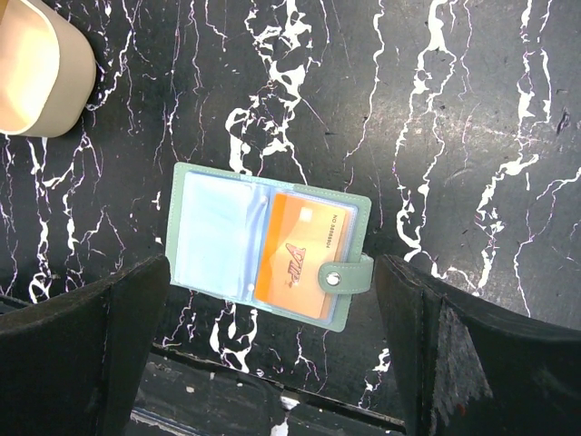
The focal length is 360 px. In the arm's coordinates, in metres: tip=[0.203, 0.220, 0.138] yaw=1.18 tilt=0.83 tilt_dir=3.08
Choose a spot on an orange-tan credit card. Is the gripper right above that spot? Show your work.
Orange-tan credit card: at (303, 235)
Going straight down, the gripper lands at: (328, 228)
Gap right in the picture: about -0.017 m
Gap up in the picture: about -0.006 m
Picture right, in the arm's axes = (cos(yaw), sin(yaw)) = (cos(1.18), sin(1.18)) = (0.381, 0.925)
Picture up, in the arm's axes = (-sin(yaw), cos(yaw)) = (-0.925, 0.381)
Move = gap right * picture right + gap up * picture up = -0.017 * (0.381, 0.925) + (-0.006) * (-0.925, 0.381) = (-0.001, -0.018) m
Goal = tip + move = (0.203, 0.220) + (-0.001, -0.018) = (0.202, 0.202) m
Distance to move = sqrt((-0.001)^2 + (-0.018)^2) = 0.018 m
Lined up (within 0.02 m)? 0.018 < 0.02, so yes
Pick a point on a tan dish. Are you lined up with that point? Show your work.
Tan dish: at (47, 59)
Going straight down, the gripper lands at: (328, 228)
Gap right in the picture: about -0.252 m
Gap up in the picture: about 0.139 m
Picture right, in the arm's axes = (cos(yaw), sin(yaw)) = (cos(1.18), sin(1.18)) = (0.381, 0.925)
Picture up, in the arm's axes = (-sin(yaw), cos(yaw)) = (-0.925, 0.381)
Move = gap right * picture right + gap up * picture up = -0.252 * (0.381, 0.925) + 0.139 * (-0.925, 0.381) = (-0.225, -0.180) m
Goal = tip + move = (0.203, 0.220) + (-0.225, -0.180) = (-0.022, 0.040) m
Distance to move = sqrt((-0.225)^2 + (-0.180)^2) = 0.288 m
Lined up (within 0.02 m)? 0.288 >= 0.02, so no
